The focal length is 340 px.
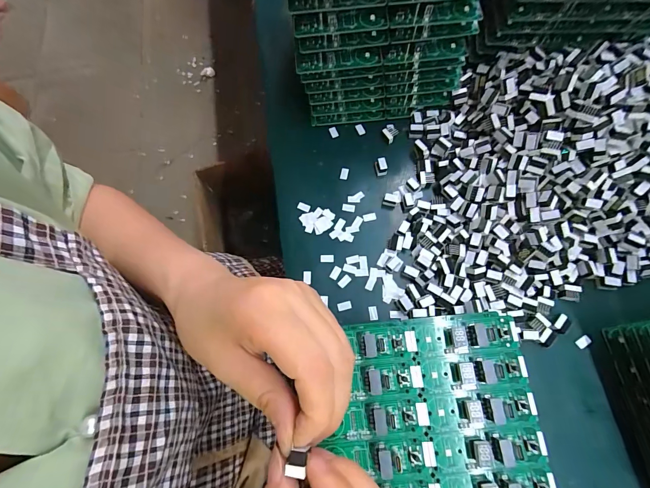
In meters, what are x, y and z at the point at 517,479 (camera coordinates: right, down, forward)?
(0.111, 0.136, 0.195)

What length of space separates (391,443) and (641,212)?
0.852ft

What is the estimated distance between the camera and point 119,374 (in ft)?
0.57

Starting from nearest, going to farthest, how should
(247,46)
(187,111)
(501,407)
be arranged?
(501,407)
(187,111)
(247,46)

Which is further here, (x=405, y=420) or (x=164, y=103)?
(x=164, y=103)

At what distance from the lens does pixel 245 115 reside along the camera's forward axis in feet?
3.75

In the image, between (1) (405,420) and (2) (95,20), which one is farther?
(2) (95,20)

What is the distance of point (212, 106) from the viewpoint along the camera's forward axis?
1.18 meters

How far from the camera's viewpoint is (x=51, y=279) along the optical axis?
0.556 feet

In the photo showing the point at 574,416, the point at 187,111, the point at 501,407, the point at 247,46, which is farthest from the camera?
the point at 247,46

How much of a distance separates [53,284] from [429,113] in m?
0.31

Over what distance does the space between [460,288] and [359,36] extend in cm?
21.0

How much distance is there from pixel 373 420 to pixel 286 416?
80 mm

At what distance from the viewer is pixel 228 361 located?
166 mm

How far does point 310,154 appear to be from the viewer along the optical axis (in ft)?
1.06

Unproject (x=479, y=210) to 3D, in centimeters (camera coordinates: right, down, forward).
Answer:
(12.6, -2.7, 27.5)

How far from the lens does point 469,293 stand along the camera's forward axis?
0.885 ft

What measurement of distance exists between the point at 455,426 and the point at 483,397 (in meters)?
0.03

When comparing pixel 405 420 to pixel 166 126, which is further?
pixel 166 126

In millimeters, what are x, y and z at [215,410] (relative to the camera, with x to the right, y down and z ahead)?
(-98, 149, 301)

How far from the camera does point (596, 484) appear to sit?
23.6 cm

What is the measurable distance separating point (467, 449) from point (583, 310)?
0.511ft

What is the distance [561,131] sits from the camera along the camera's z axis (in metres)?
0.26
